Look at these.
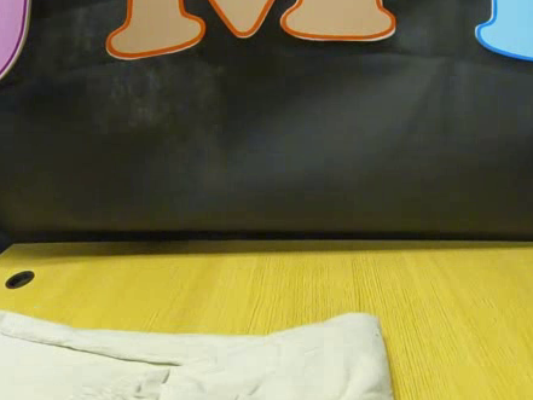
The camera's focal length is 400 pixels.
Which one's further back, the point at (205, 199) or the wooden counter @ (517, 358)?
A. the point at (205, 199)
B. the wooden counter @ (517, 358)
A
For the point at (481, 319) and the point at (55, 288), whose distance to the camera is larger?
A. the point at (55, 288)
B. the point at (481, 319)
A
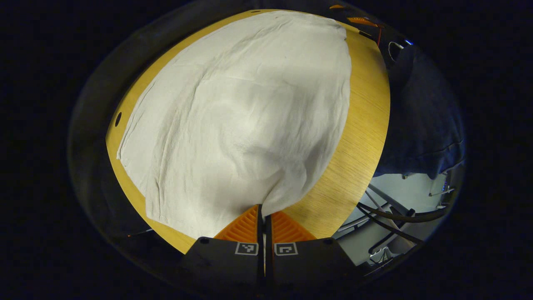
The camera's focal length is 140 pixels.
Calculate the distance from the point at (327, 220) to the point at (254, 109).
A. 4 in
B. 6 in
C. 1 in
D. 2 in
B
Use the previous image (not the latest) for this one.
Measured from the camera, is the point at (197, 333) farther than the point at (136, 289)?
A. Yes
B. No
B
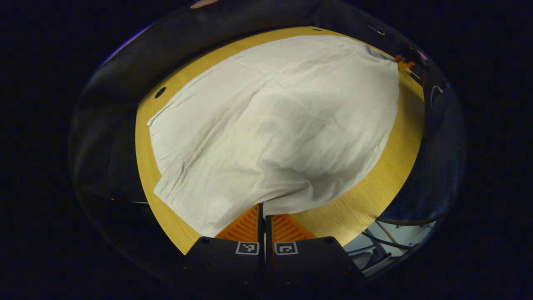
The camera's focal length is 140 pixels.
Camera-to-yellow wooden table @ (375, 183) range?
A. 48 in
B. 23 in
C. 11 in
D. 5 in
D
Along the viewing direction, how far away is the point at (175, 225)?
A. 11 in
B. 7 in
B
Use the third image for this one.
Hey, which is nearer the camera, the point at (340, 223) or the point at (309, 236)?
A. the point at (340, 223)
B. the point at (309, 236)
B
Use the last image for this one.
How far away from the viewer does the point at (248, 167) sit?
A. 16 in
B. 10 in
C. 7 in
C
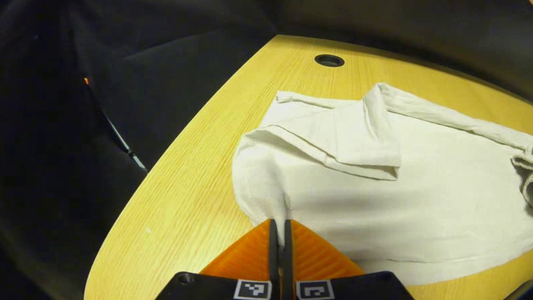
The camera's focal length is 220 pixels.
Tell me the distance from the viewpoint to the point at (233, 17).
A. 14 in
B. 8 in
A
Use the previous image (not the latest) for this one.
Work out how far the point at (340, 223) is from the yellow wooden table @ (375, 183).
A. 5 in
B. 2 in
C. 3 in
C
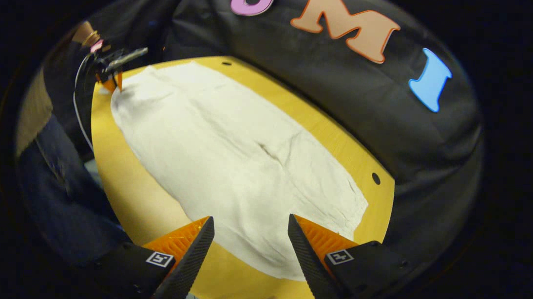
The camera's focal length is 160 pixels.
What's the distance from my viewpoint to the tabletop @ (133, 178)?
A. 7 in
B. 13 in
A
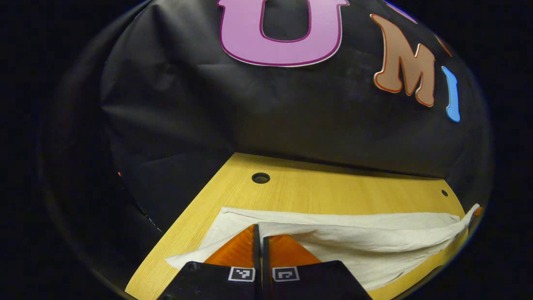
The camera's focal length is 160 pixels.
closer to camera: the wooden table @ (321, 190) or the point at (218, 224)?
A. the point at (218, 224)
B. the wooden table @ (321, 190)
A
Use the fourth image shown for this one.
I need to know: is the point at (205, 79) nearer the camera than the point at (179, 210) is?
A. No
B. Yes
A
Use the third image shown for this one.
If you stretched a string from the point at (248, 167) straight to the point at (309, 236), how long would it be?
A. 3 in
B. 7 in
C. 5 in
C
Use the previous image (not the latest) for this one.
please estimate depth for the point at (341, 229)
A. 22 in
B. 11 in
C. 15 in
B
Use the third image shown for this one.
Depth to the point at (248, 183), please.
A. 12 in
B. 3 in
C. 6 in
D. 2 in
C
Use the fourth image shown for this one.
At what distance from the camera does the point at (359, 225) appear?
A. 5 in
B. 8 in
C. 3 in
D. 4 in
A
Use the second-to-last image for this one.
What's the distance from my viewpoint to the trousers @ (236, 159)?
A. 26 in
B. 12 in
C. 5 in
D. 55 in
B
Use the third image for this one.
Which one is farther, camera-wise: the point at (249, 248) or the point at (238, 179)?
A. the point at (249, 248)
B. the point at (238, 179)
B
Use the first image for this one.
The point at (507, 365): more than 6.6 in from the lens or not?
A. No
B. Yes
B
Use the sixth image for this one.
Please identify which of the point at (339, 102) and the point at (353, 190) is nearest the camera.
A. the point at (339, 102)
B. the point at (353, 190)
A
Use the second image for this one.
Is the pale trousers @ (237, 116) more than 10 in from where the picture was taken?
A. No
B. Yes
A
